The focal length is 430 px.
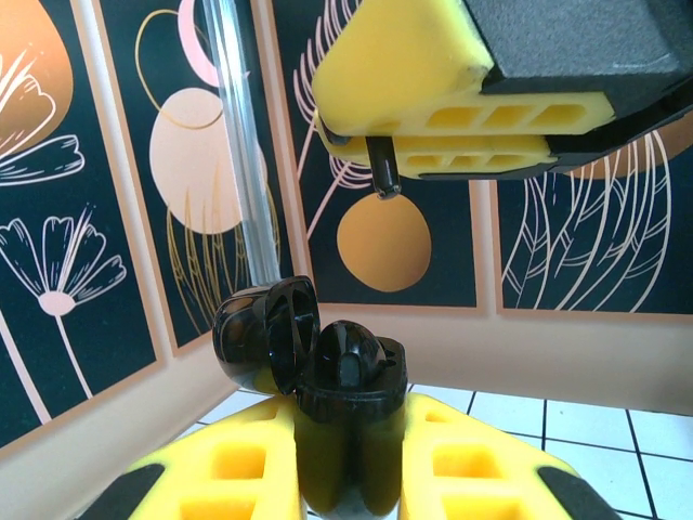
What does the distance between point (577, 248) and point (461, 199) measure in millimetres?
183

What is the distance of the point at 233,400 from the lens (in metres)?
0.73

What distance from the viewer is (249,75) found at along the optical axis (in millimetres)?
784

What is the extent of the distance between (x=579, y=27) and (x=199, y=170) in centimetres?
73.2

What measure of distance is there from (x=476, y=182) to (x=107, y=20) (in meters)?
0.58

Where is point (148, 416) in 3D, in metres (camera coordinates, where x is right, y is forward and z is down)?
(-0.293, 0.637, 0.231)

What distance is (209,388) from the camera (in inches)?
29.42

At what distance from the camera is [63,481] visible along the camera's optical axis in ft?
1.72

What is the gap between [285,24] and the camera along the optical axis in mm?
730

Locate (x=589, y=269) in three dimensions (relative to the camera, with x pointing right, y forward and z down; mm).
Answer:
(359, 622, 10)

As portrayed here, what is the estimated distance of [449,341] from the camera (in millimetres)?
743

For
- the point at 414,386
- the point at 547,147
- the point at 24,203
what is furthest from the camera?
the point at 414,386

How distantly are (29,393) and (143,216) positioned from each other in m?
0.27

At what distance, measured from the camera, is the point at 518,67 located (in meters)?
0.08

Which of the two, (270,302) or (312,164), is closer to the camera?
(270,302)

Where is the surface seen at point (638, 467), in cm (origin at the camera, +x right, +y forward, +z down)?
(32.8, 47.3, 22.9)

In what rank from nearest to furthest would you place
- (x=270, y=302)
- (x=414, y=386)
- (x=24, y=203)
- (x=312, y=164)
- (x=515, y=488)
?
(x=515, y=488), (x=270, y=302), (x=24, y=203), (x=414, y=386), (x=312, y=164)

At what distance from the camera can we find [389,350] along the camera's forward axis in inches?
3.63

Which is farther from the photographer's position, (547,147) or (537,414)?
(537,414)

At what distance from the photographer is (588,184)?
0.59 metres

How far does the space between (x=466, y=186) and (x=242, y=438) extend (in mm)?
648

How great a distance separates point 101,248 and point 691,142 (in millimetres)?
779

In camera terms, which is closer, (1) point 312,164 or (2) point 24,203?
(2) point 24,203
